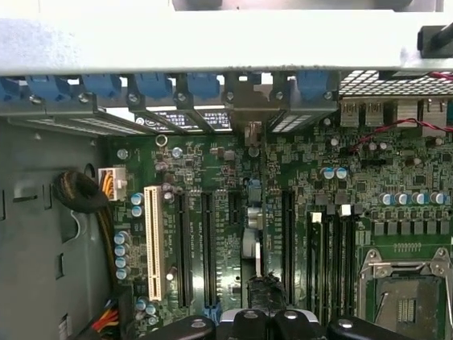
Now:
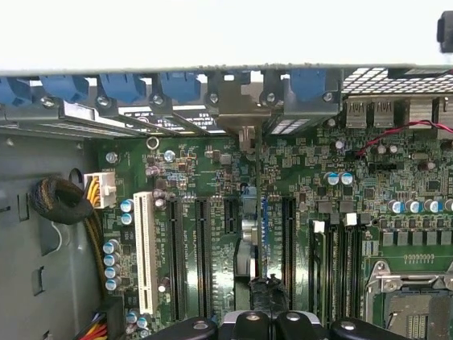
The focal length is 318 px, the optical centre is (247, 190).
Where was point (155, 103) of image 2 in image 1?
[179, 100]
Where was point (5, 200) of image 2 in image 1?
[33, 189]
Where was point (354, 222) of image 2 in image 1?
[348, 213]
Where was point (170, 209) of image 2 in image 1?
[178, 202]
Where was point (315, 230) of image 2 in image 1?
[313, 221]
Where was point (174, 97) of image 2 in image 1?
[197, 93]
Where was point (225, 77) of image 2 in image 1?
[240, 78]
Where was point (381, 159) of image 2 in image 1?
[372, 156]
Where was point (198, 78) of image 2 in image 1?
[218, 78]
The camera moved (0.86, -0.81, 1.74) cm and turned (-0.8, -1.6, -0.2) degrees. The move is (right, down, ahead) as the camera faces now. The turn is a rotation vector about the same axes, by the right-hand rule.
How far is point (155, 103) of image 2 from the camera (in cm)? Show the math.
Same point in image 1: (179, 100)
Lens distortion: small
With the camera's turn undone = (179, 100) rotated by (0.8, 1.6, 0.2) degrees = (188, 95)
Parallax in x = 188 - 155 = 33 px
Pixels from centre = 188 - 247 = -59 px
Depth = (focal length × move right - pixels from centre × move ahead) / parallax = (318 × 0.86 - (-59) × 1.74) / 33 = (273.48 - (-102.66)) / 33 = 376.14 / 33 = 11.4 cm
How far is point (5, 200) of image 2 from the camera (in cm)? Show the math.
Same point in image 1: (33, 189)
Lens distortion: small
With the camera's turn undone = (33, 189) rotated by (0.8, 1.6, 0.2) degrees = (46, 184)
Parallax in x = 46 - 5 = 41 px
Pixels from centre = 46 - 247 = -201 px
Depth = (focal length × move right - pixels from centre × move ahead) / parallax = (318 × 0.86 - (-201) × 1.74) / 41 = (273.48 - (-349.74)) / 41 = 623.22 / 41 = 15.2 cm
